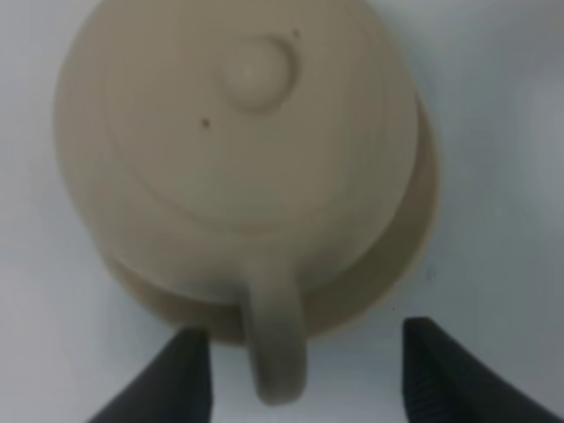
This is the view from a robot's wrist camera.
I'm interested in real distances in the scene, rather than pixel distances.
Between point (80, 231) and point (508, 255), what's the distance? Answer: 13.8 cm
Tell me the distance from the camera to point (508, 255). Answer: 17.4 cm
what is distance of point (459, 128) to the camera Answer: 17.8 cm
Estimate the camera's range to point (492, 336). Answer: 17.0 cm
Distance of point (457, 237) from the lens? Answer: 17.4 cm
